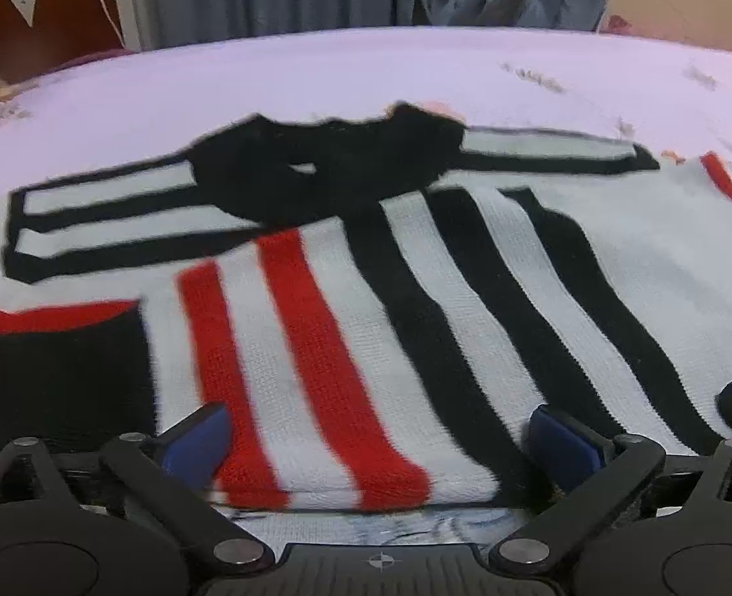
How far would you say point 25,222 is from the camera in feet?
0.72

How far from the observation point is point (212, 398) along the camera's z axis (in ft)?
0.47

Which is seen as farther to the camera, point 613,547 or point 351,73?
point 351,73

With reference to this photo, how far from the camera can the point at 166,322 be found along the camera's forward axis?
0.533ft

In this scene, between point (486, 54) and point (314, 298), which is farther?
point (486, 54)

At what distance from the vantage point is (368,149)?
253 mm

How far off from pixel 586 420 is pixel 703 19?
6.308 ft

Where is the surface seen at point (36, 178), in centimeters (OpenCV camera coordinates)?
(-21.7, -7.7, 25.9)

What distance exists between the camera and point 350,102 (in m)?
0.31

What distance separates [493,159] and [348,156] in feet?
0.26

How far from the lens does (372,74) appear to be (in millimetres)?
342

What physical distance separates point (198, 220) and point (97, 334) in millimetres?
79

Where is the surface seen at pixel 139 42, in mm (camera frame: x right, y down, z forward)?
(-724, -801, 1263)

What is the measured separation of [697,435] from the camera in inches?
5.13

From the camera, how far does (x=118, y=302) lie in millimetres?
182

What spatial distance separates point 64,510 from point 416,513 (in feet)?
0.30

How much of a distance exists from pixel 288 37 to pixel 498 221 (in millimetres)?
332

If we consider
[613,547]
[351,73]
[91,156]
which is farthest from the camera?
[351,73]

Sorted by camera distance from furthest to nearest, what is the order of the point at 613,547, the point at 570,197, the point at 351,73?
1. the point at 351,73
2. the point at 570,197
3. the point at 613,547

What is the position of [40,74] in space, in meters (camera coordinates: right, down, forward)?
(-1.100, -0.744, 1.234)

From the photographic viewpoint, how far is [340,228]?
0.645 ft

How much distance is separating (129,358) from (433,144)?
0.19 meters

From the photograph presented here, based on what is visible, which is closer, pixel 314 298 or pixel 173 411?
pixel 173 411
